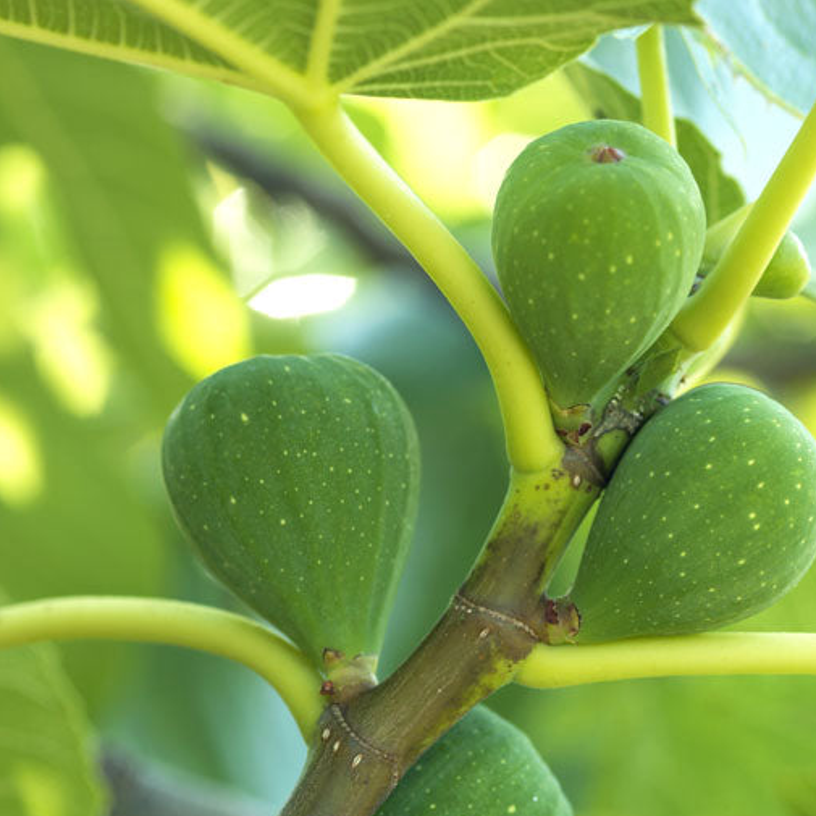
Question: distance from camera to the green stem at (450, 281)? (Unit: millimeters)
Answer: 340 mm

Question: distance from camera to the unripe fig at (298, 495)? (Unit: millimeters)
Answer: 357 mm

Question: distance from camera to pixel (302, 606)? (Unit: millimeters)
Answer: 355 mm

